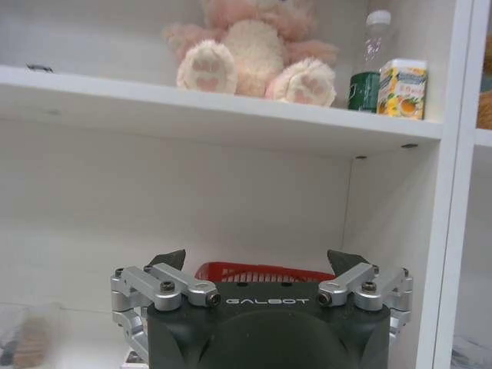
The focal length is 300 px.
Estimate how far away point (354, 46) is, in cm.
55.6
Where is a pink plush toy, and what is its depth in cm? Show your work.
Location: (257, 46)
Endpoints: (174, 53), (336, 53)
Apparent span = 336 - 174 = 162 px
Actual span ≈ 23.2 cm
Distance = focal length × actual span / apparent span = 300 × 23.2 / 162 = 43.0 cm
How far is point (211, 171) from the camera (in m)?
0.55
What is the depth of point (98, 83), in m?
0.30
